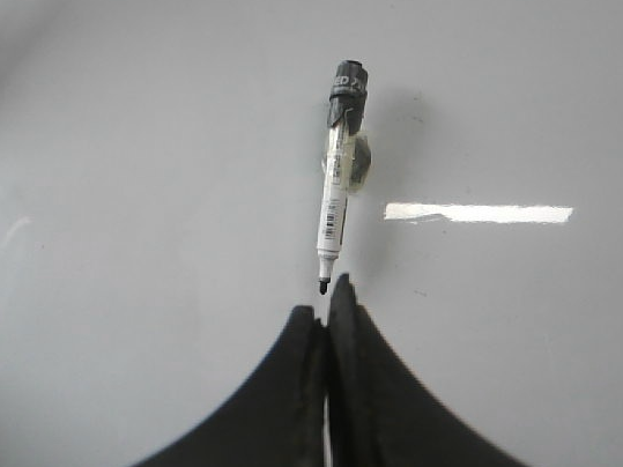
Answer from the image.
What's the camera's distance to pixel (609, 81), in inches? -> Approx. 13.8 in
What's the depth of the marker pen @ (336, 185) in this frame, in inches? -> Approx. 11.3 in
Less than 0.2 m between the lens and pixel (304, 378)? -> Yep
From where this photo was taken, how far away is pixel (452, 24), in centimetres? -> Approx. 36.0 cm
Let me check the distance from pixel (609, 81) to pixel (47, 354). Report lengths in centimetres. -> Approx. 38.8 cm
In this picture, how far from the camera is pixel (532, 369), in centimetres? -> Approx. 34.1 cm
